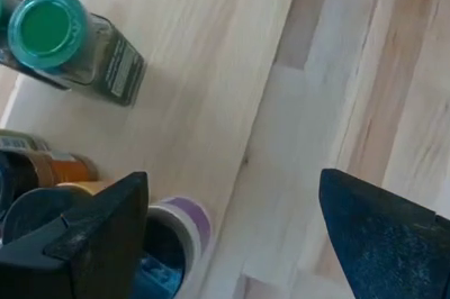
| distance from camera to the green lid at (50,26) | 19.1 centimeters |
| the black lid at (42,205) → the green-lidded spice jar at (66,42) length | 8.3 centimeters |
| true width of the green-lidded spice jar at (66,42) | 4.3 centimeters |
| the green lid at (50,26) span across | 4.4 centimeters |
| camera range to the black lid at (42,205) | 17.2 centimeters |
